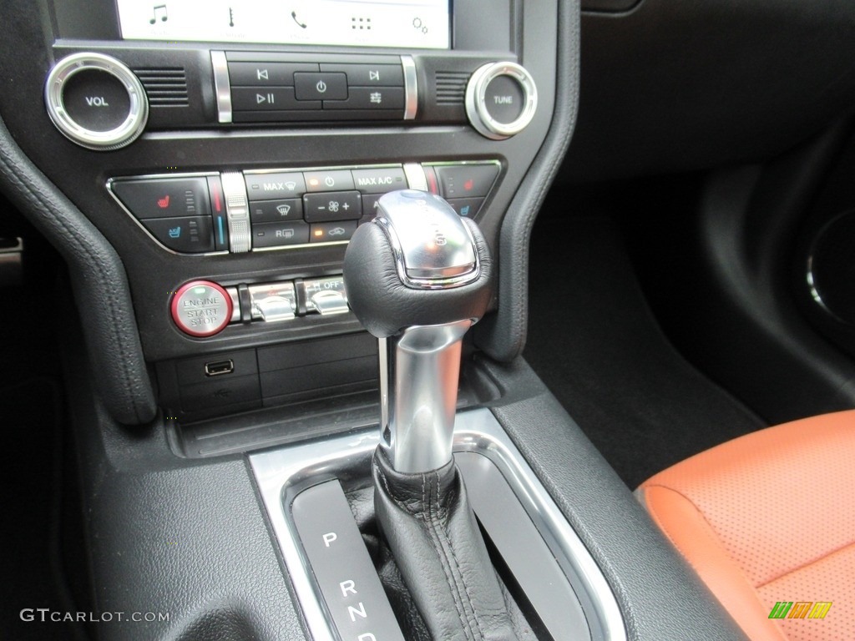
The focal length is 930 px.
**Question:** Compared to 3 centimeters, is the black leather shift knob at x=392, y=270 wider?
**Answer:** yep

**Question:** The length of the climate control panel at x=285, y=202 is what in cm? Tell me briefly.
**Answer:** About 19.6 centimeters.

